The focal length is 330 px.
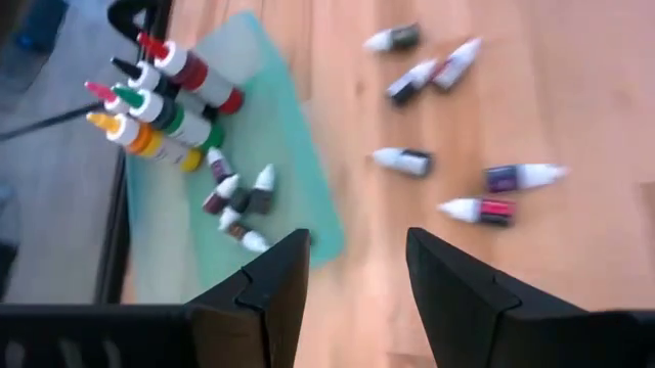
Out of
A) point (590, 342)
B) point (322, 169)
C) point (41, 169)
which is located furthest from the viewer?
point (41, 169)

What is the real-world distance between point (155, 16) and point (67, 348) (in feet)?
1.851

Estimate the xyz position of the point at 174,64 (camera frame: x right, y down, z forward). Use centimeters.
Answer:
(-14.5, -11.4, 30.7)

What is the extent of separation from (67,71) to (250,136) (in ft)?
9.306

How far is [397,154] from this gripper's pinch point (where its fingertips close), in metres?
0.172

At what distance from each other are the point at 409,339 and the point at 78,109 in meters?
2.658

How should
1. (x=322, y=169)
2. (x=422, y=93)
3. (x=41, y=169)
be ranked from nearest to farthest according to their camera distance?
(x=422, y=93)
(x=322, y=169)
(x=41, y=169)

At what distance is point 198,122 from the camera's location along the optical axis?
0.348m

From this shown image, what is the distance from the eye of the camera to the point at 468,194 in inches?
10.05

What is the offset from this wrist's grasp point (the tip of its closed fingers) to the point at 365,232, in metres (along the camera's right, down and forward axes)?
(0.021, 0.019, 0.173)

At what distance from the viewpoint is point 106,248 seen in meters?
0.389

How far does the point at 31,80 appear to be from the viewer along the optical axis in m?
2.605

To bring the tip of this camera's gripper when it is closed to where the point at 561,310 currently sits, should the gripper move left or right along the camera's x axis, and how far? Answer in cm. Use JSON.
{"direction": "right", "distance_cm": 3.1}

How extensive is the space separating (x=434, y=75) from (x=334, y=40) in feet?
0.418

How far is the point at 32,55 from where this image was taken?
8.676ft

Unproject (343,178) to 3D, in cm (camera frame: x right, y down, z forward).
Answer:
(1.3, -0.8, 30.4)

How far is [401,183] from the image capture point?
0.918 feet

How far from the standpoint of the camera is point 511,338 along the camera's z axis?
55 mm

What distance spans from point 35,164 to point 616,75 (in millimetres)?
2974

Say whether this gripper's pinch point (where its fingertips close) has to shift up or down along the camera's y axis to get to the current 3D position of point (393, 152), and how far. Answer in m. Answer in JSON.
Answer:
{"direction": "up", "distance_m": 0.048}

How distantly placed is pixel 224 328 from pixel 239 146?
1.124ft

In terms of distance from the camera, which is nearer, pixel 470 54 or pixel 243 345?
pixel 243 345

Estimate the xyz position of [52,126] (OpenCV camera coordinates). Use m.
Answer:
(-1.910, -0.423, 2.262)

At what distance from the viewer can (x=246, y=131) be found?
0.370 meters

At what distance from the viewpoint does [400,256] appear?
26.5cm

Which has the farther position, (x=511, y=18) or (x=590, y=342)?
(x=511, y=18)

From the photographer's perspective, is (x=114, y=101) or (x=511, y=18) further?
(x=114, y=101)
